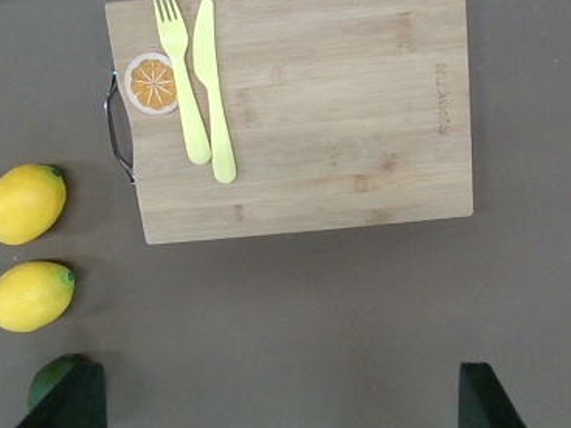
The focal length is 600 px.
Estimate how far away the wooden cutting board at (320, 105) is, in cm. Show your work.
Real span ≈ 32.2 cm
Endpoints: (129, 123), (467, 92)
Apparent span = √((467 - 129)² + (123 - 92)²) = 339 px
Distance = focal length · real span / apparent span = 600 · 32.2 / 339 = 57.0 cm
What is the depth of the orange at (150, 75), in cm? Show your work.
Real span ≈ 5.6 cm
Endpoints: (150, 53), (150, 113)
Apparent span = 113 - 53 = 60 px
Distance = focal length · real span / apparent span = 600 · 5.6 / 60 = 56.0 cm
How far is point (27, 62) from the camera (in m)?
0.571
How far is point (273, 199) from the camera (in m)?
0.591
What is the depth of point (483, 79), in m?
0.581
